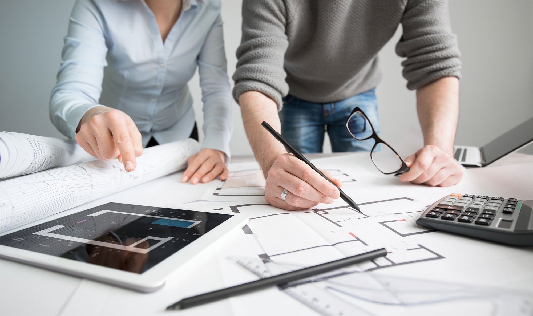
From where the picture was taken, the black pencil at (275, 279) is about 9.7 inches away.
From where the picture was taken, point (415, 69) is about 24.3 inches away.
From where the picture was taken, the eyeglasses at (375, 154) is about 22.7 inches away.
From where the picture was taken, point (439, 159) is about 18.0 inches away.
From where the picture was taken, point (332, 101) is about 31.2 inches away.
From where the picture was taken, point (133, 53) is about 25.3 inches away.
